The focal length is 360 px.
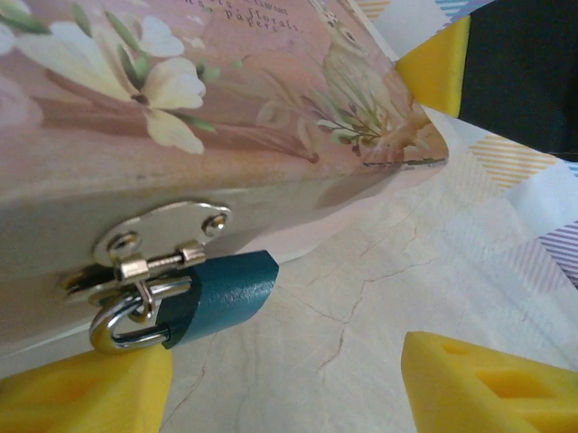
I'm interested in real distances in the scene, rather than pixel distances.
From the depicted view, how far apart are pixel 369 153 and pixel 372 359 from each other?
12.5cm

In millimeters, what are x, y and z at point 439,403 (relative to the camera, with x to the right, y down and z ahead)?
(32, 39, 73)

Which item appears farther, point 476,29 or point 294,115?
point 476,29

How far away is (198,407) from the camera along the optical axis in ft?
0.384

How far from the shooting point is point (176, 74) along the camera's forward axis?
0.062 metres

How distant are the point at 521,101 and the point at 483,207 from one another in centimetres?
33.7

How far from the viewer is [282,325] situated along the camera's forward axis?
15.5cm

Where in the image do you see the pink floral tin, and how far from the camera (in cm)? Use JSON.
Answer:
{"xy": [227, 90], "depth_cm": 6.9}

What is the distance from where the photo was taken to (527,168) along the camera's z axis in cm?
52.8

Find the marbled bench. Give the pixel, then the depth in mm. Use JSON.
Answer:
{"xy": [379, 289], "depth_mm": 211}

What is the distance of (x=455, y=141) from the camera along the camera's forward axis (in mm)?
483

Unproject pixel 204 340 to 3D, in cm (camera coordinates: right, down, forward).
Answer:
(-2.9, 4.5, 13.0)

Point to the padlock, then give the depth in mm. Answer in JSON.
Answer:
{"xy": [221, 292], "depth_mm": 80}

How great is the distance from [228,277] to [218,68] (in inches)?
1.78

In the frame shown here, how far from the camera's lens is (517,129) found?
0.119 metres

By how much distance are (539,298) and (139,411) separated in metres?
0.430

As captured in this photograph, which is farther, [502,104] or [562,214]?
[562,214]

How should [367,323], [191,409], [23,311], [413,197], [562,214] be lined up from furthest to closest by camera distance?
[562,214], [413,197], [367,323], [191,409], [23,311]

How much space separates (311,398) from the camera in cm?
14.5

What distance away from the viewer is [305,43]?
102 millimetres
